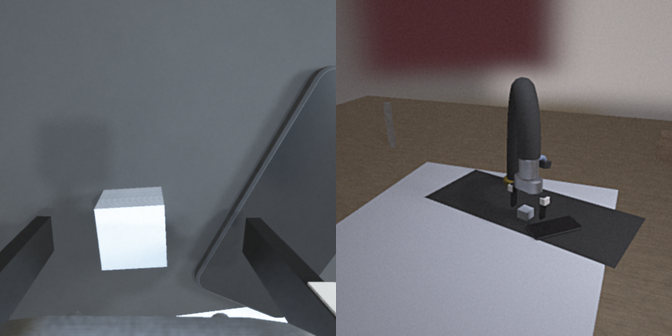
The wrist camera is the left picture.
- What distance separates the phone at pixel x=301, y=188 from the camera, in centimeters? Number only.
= 15.2
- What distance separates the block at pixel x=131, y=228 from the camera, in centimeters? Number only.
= 12.7
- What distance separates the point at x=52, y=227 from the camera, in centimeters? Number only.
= 15.5
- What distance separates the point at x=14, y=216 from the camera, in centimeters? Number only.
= 15.1
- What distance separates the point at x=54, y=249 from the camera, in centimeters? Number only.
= 15.9
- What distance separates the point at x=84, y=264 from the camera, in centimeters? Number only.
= 16.4
